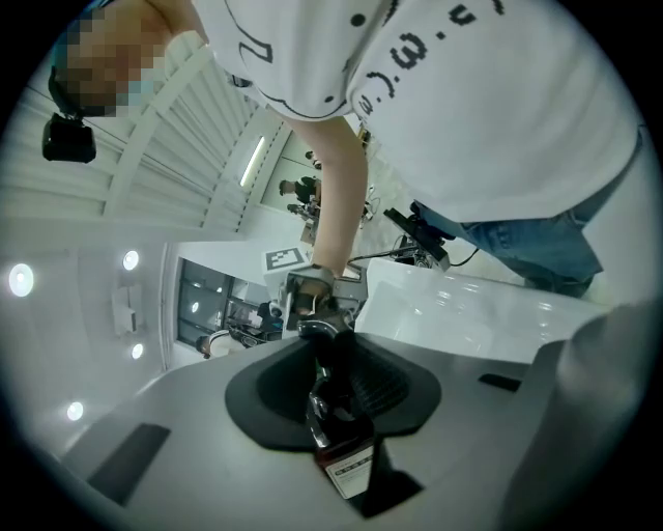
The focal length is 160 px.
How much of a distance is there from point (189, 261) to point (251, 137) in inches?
155.11

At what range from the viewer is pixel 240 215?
3.791 meters

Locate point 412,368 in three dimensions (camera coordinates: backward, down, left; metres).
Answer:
(-0.055, 0.047, -0.036)

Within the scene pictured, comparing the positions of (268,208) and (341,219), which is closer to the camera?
(341,219)

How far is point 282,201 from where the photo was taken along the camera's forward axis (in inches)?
165.08

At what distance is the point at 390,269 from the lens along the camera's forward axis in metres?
0.455

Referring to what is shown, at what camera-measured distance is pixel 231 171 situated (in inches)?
99.30

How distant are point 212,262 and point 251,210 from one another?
187.5cm

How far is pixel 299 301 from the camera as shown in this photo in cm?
18.0

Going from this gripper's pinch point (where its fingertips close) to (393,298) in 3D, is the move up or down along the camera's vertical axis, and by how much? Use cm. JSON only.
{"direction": "down", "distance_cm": 5.6}

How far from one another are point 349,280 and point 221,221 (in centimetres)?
365.8

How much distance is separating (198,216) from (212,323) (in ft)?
12.901

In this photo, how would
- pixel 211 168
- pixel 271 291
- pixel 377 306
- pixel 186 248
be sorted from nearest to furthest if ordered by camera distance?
pixel 271 291, pixel 377 306, pixel 211 168, pixel 186 248

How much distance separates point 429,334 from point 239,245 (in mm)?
4653

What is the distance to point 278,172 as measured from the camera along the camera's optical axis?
402.1cm

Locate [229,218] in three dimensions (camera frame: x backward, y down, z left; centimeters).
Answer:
(-323.5, -99.8, 233.6)

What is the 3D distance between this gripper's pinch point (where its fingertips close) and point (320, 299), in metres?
0.087

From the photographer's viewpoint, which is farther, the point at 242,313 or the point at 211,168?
the point at 242,313

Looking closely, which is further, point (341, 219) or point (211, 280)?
point (211, 280)

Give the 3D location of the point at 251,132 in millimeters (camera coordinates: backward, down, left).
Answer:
(-2470, -2659, 1603)

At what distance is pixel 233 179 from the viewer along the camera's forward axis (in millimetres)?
2731

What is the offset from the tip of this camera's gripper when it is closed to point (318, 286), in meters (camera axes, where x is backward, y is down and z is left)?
(-0.080, -0.021, 0.021)

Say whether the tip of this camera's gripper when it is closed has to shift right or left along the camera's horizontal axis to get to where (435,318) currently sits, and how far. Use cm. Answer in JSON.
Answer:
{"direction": "right", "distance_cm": 21.8}

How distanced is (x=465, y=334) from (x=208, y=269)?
214.01 inches

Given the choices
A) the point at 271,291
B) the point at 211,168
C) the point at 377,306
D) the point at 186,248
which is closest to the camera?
the point at 271,291

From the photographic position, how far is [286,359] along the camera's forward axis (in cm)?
6.7

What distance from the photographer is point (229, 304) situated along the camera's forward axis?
4353 mm
